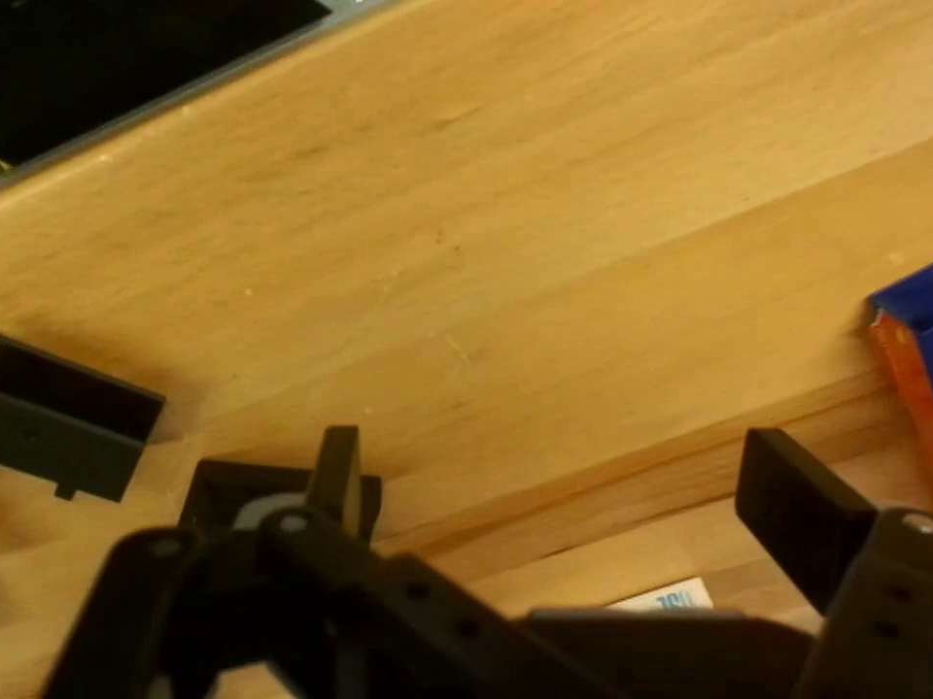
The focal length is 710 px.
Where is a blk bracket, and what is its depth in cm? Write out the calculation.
Pixel: (41, 416)
Opposite edges: (15, 469), (58, 357)
Span in pixels = sqrt((58 - 15)^2 + (469 - 357)^2) = 120 px
True span ≈ 4.5 cm
Distance from the camera = focal length * true span / span in pixels = 710 * 4.5 / 120 = 26.6 cm
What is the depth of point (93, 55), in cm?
33.3
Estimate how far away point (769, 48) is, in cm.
24.0
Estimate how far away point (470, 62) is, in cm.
23.7
